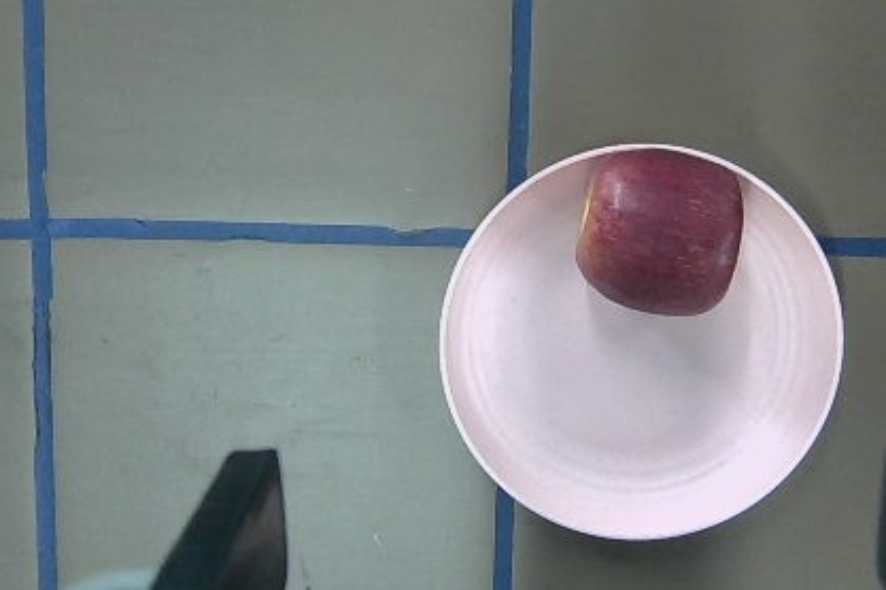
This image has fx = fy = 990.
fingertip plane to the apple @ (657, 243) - 27 cm
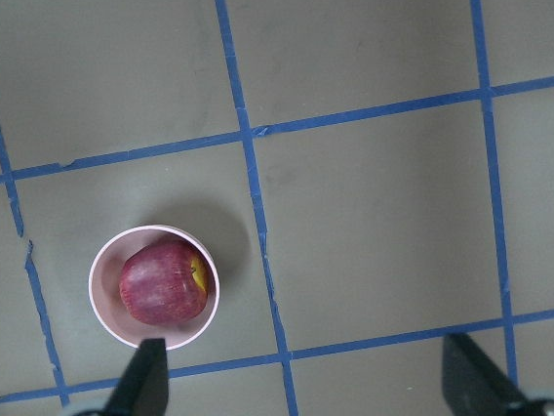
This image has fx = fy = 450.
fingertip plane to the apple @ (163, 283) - 23 cm
